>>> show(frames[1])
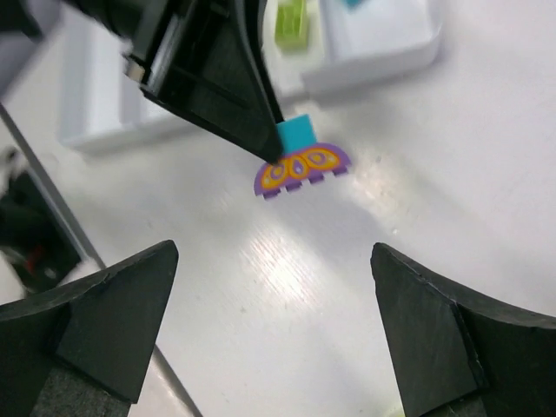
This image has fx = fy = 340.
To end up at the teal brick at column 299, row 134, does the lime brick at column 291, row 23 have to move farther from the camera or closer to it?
Closer.
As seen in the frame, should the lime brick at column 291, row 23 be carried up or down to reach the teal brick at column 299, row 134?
Down.
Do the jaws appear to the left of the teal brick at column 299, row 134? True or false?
True.
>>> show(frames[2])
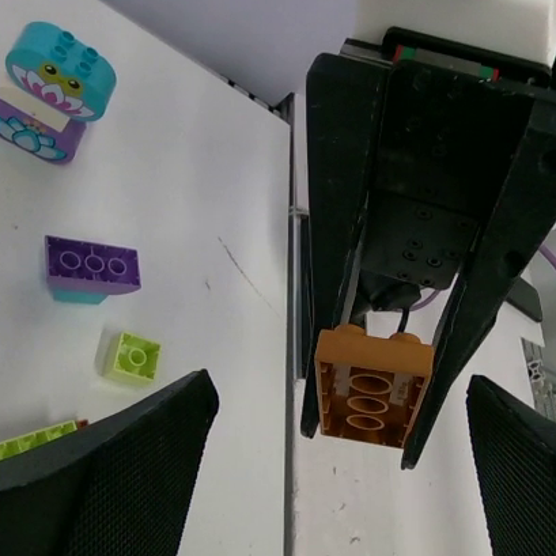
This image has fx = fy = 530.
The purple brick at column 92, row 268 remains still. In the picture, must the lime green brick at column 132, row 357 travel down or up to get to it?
Up.
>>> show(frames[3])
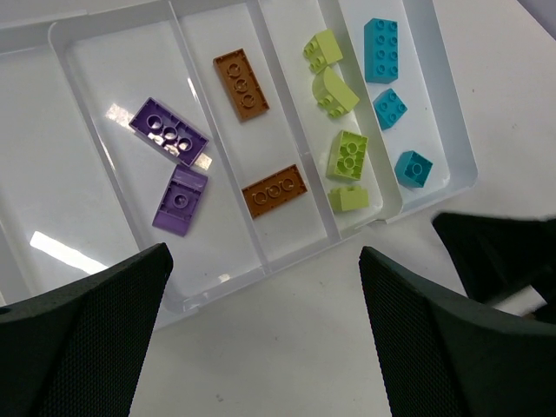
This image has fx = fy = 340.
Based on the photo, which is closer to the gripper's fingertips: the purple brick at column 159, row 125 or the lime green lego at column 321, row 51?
The purple brick.
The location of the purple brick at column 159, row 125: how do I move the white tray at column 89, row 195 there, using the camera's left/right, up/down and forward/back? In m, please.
Right 0.067 m, then up 0.062 m, then back 0.007 m.
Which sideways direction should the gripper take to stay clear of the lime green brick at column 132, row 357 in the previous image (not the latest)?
Right.
